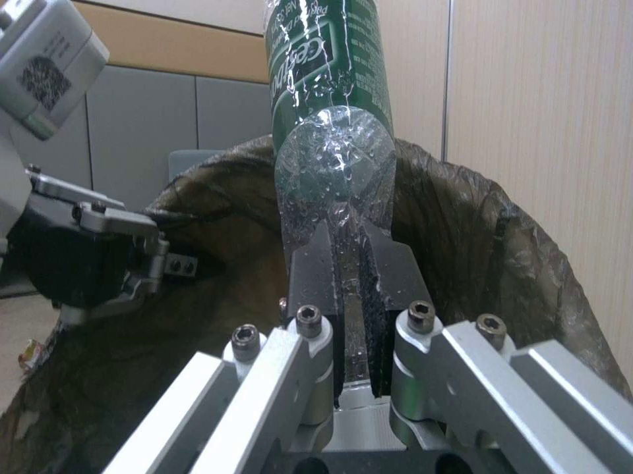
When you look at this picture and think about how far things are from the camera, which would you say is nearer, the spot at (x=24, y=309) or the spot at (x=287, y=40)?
The spot at (x=287, y=40)
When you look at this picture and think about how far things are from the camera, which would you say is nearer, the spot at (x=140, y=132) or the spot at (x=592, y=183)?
The spot at (x=592, y=183)
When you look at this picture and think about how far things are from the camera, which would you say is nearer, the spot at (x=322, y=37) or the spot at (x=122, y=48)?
The spot at (x=322, y=37)
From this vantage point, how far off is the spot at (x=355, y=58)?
0.135 m
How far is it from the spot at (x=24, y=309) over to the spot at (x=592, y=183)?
1.682 m
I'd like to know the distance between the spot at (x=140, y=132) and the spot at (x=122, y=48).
0.277 m
